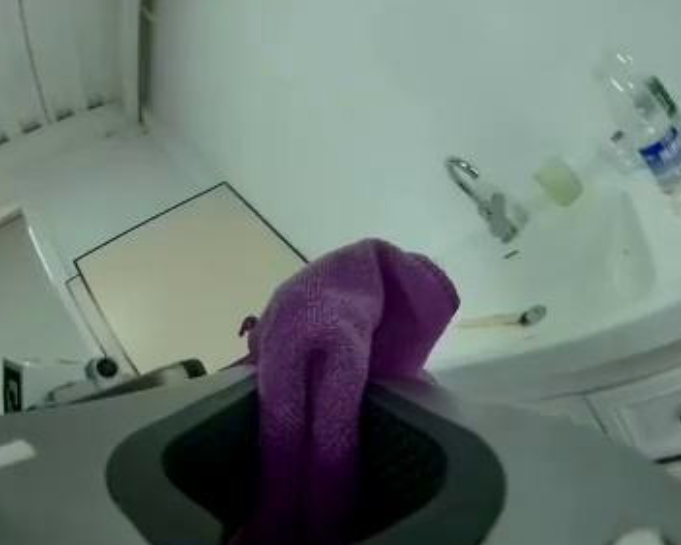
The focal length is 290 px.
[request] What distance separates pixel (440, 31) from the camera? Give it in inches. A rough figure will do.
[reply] around 22 inches
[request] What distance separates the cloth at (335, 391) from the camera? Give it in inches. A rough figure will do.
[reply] around 3 inches
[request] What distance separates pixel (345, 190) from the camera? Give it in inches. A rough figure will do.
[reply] around 41 inches
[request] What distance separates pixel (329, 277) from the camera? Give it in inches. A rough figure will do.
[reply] around 4 inches
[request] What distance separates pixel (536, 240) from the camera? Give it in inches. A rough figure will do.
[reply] around 25 inches
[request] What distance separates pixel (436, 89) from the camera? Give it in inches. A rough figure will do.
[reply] around 26 inches
